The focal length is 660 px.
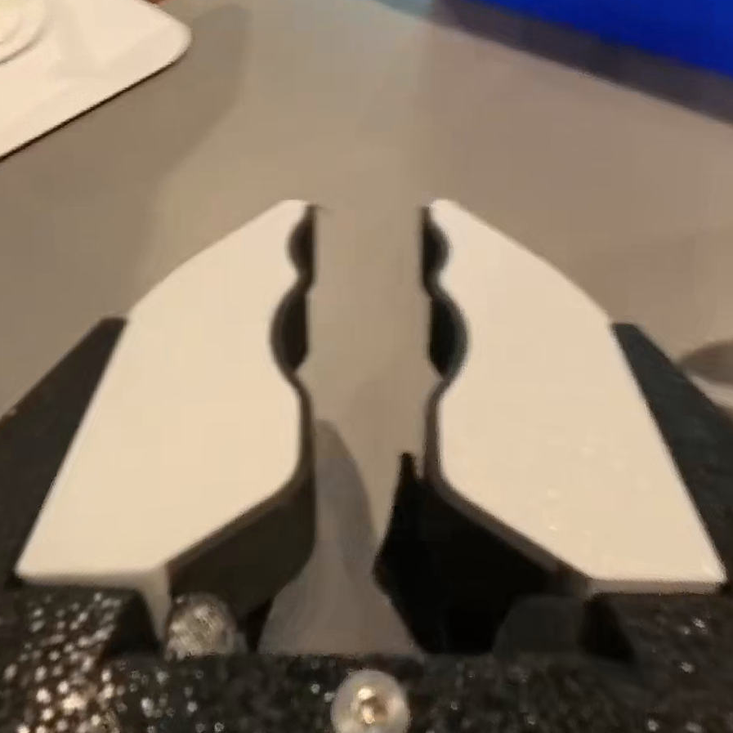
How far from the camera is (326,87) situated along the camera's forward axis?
0.312m

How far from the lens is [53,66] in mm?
332

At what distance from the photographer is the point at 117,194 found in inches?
11.14

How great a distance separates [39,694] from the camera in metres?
0.059

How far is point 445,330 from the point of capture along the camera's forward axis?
9.9 centimetres

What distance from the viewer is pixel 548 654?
0.062 m

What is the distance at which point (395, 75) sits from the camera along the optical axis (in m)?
0.314

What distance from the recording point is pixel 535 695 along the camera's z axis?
56 millimetres
